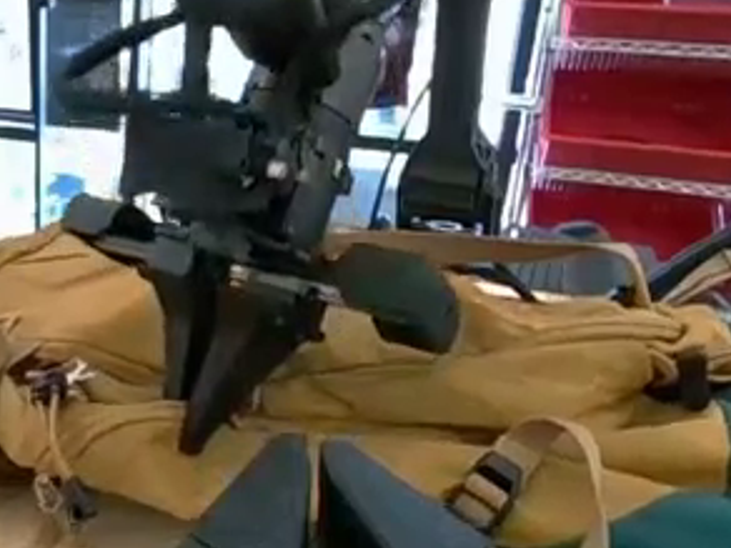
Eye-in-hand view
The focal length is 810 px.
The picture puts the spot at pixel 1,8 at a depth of 298.5 cm.
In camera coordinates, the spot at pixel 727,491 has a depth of 37.7 cm.
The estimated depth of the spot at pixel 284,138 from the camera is 32.6 cm.
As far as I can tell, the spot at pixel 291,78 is 33.7 cm from the camera.
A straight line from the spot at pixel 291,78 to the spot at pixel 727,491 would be 26.1 cm long.
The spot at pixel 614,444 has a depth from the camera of 37.9 cm.
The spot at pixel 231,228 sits 34.3 cm from the camera.
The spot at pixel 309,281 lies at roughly 34.5 cm from the camera.
